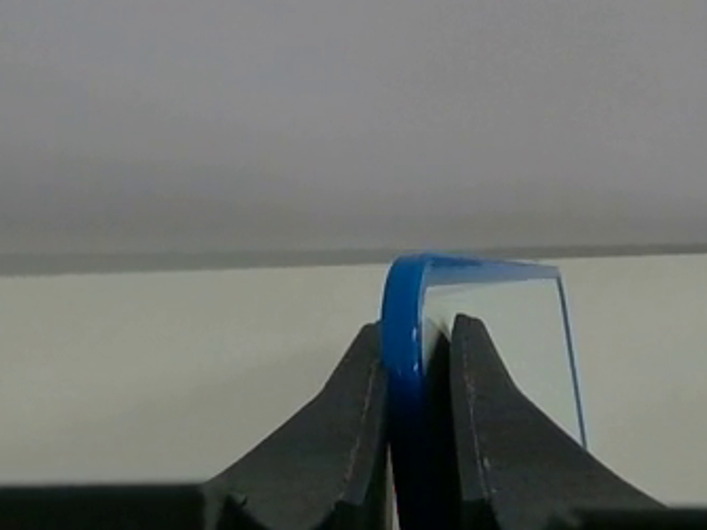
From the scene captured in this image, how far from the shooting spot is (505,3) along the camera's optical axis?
537mm

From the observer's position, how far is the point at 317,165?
0.57m

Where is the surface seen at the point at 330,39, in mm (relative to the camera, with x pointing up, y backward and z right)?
(137, -503, -14)

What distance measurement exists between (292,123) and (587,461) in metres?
0.47

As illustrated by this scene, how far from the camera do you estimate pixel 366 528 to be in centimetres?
6.7

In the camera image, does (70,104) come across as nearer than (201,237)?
Yes

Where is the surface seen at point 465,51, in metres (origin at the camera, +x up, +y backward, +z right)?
(0.144, -0.552, 0.076)

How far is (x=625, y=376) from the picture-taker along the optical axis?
0.59 meters

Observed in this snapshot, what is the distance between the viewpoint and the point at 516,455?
0.279 ft

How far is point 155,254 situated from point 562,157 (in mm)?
332

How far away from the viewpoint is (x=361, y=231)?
631mm

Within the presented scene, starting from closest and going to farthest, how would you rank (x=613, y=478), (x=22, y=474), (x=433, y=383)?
(x=613, y=478)
(x=433, y=383)
(x=22, y=474)

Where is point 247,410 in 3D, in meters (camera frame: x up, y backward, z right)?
(-0.077, -0.448, -0.055)

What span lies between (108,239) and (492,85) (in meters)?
0.28

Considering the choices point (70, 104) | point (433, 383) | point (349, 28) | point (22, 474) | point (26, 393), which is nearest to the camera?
point (433, 383)

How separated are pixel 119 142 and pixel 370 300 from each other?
188mm

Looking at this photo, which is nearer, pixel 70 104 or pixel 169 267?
pixel 70 104

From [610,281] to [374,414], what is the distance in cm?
63.5

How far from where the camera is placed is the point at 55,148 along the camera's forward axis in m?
0.48

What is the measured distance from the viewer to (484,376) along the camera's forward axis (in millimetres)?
112

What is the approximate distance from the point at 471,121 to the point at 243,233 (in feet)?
0.60

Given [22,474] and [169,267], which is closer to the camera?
[22,474]

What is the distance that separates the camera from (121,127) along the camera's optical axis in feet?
1.60
